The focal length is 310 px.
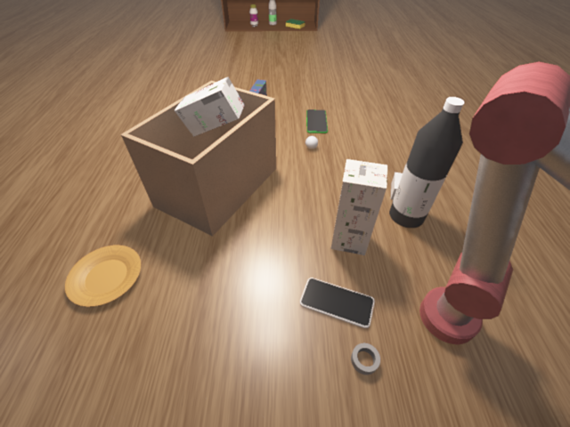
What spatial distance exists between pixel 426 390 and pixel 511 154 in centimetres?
41.3

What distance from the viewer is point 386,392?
0.524 metres

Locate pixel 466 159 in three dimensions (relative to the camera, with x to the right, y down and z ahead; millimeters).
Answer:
(559, -166, 960)

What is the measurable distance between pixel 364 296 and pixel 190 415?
0.377 metres

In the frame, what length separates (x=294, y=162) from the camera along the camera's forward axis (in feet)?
3.117

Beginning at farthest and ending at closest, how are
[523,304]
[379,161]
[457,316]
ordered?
1. [379,161]
2. [523,304]
3. [457,316]

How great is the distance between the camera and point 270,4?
175.7cm

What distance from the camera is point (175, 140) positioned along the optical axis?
791 mm

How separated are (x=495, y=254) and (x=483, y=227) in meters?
0.050

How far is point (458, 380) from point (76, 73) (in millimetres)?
1748

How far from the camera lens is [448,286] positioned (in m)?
0.500

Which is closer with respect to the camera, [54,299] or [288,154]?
[54,299]

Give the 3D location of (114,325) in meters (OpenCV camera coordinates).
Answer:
(-0.331, 0.217, 0.603)

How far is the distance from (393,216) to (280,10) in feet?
5.332

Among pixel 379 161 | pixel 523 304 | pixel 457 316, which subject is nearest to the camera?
pixel 457 316

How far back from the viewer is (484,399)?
1.696 ft

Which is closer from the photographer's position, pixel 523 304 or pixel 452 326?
pixel 452 326

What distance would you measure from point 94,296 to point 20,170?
0.573m

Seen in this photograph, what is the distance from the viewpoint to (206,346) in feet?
1.889

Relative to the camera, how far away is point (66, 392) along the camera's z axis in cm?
52.4

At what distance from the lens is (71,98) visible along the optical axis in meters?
1.226

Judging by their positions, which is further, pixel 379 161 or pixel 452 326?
pixel 379 161

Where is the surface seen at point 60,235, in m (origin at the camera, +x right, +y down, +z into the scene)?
(-0.546, 0.053, 0.755)
